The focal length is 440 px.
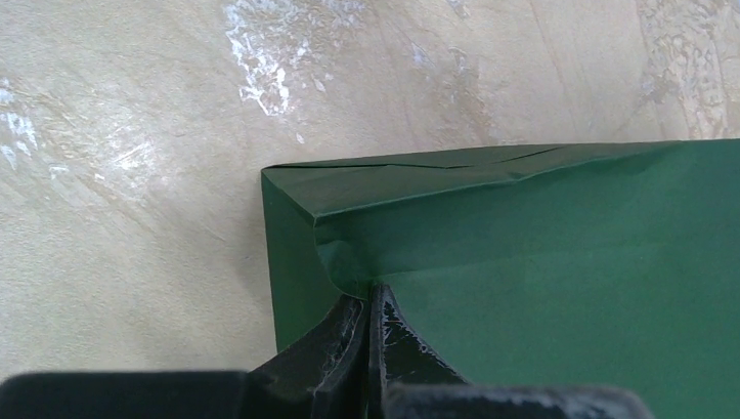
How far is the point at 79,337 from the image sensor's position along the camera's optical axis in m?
0.161

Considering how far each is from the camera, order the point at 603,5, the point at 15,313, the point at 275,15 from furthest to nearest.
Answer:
the point at 603,5, the point at 275,15, the point at 15,313

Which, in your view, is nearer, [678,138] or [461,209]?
[461,209]

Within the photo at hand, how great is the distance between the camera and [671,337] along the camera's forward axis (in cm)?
19.8

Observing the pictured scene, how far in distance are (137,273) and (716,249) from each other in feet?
0.826

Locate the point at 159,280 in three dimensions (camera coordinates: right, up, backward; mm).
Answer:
(-80, -27, -171)

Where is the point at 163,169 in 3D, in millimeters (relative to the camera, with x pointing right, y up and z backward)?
(-78, 15, -171)

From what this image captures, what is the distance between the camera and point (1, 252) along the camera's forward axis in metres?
0.153

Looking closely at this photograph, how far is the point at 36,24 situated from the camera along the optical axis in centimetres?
15.6

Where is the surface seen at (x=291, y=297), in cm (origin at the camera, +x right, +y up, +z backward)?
(-3.2, -3.7, -18.4)

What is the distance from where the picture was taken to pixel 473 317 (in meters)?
0.183

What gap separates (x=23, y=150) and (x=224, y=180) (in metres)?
0.065

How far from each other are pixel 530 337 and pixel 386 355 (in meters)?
0.125

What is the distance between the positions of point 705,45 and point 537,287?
0.236 metres

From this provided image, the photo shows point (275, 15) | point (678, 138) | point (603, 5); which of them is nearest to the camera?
point (275, 15)

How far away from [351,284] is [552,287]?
0.299 ft

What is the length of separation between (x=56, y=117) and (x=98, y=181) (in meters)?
0.025

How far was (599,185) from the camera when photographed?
0.637 feet

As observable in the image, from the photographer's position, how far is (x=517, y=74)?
231 millimetres

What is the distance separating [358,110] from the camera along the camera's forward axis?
0.654ft

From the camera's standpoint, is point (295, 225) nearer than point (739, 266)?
Yes

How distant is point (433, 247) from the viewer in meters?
0.184

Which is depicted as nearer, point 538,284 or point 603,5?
point 538,284
